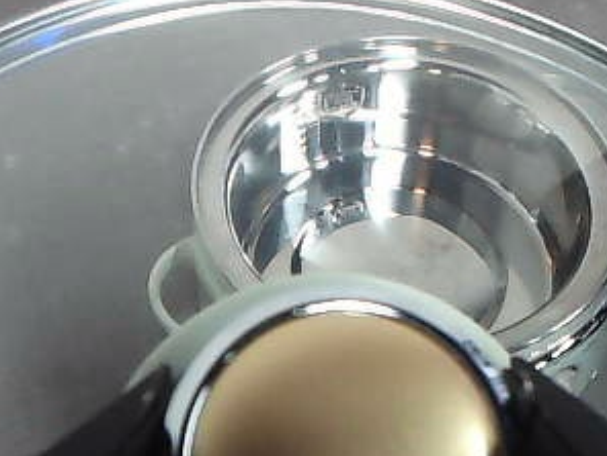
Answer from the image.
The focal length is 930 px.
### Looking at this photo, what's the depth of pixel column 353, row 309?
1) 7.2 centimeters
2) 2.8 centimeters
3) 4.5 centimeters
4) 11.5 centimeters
4) 11.5 centimeters

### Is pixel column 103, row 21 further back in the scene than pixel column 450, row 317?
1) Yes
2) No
1) Yes

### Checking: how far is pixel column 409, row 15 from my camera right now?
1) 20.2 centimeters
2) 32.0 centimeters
1) 20.2 centimeters

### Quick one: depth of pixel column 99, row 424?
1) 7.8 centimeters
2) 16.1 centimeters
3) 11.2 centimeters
3) 11.2 centimeters

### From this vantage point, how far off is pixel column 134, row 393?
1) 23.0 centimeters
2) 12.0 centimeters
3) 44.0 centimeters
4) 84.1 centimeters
2) 12.0 centimeters

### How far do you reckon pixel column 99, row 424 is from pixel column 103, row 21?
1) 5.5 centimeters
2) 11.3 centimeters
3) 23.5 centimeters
2) 11.3 centimeters

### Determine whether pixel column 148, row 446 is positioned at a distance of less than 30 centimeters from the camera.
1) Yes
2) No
1) Yes

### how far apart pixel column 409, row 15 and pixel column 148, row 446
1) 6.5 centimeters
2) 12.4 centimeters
2) 12.4 centimeters

